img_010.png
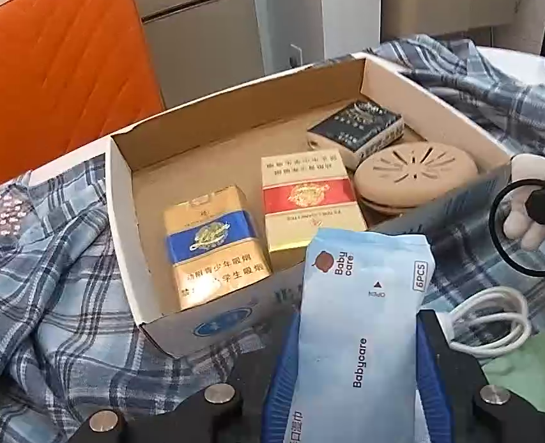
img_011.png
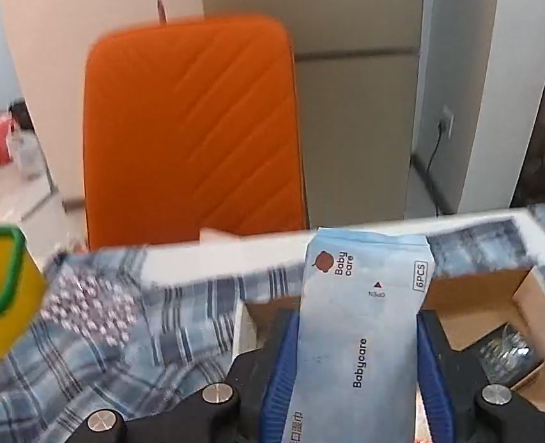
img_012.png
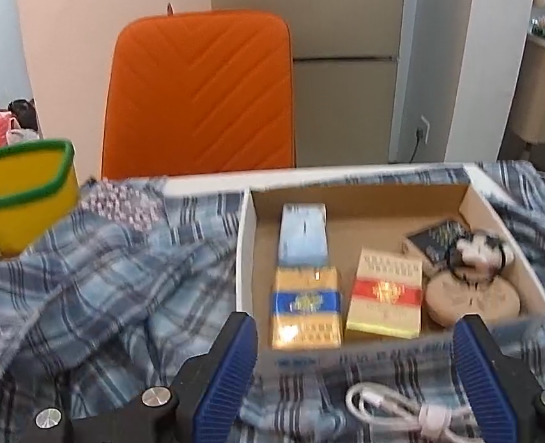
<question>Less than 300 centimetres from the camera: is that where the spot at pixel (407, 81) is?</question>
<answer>yes</answer>
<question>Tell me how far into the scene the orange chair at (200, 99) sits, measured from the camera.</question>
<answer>64.8 centimetres</answer>
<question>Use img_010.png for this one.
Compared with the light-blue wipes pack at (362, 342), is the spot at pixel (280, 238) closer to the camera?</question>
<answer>no</answer>
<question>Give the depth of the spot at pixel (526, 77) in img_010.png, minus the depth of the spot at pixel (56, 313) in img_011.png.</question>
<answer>7.5 centimetres</answer>
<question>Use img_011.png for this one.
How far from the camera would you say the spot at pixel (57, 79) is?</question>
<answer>134.4 centimetres</answer>
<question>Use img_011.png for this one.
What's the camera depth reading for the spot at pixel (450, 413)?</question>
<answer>6.8 centimetres</answer>
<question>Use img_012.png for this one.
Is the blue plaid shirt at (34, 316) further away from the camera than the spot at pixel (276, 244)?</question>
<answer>no</answer>
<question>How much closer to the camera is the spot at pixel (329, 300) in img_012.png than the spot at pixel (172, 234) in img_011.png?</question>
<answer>34.2 centimetres</answer>
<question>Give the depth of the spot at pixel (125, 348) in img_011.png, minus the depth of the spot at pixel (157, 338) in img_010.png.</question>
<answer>12.7 centimetres</answer>
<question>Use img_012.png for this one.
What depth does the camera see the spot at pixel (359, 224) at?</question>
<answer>39.4 centimetres</answer>
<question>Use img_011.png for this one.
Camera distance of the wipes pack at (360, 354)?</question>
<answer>11.1 centimetres</answer>
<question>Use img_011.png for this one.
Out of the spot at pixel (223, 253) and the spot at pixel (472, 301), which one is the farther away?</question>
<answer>the spot at pixel (223, 253)</answer>
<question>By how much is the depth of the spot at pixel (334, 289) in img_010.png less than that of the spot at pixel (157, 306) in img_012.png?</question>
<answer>19.5 centimetres</answer>
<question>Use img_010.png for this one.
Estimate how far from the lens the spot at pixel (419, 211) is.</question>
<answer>19.5 centimetres</answer>
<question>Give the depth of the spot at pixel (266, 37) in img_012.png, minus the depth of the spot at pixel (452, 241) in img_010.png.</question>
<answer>37.5 centimetres</answer>
